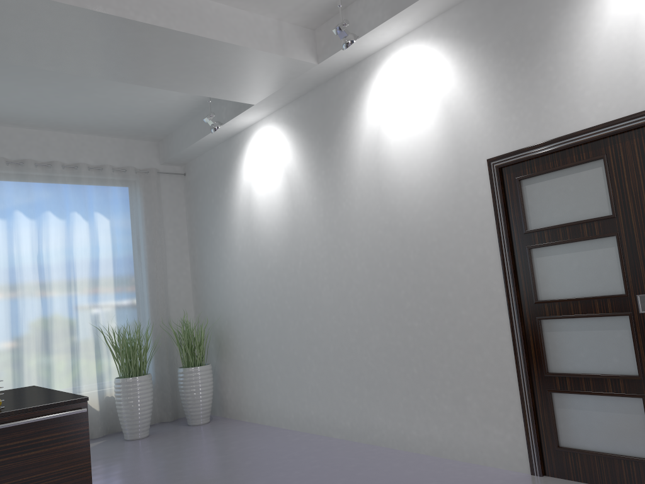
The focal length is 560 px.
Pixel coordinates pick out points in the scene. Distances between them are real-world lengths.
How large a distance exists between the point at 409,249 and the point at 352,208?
73 cm

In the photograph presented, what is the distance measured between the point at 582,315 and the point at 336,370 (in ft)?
7.69

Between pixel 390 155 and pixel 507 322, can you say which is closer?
pixel 507 322

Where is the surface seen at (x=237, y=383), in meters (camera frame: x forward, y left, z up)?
(6.37, 0.97, -1.61)

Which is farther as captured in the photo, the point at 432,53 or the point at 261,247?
the point at 261,247

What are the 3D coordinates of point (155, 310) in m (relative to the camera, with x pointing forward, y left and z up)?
(6.82, 2.03, -0.83)

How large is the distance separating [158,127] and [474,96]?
13.6ft

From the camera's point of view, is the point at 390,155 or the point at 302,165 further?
the point at 302,165

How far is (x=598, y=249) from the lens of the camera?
3246 mm

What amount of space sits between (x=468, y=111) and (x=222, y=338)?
4.06 m

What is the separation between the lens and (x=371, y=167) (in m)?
4.64

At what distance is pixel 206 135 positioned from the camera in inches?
246

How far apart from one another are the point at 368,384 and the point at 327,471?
86 centimetres

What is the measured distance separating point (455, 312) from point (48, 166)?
15.9ft

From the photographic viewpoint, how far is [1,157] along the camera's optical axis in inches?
235

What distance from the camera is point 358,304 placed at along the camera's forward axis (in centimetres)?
479

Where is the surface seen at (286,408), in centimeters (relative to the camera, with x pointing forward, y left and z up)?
(563, 36, -167)

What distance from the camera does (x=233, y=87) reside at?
4.99m

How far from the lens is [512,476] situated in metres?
3.56

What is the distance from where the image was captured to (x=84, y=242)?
21.0 ft

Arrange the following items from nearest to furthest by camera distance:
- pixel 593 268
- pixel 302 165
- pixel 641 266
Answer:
1. pixel 641 266
2. pixel 593 268
3. pixel 302 165

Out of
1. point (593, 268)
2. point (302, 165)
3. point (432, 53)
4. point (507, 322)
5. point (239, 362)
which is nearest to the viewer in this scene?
point (593, 268)

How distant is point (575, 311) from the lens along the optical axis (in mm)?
3339
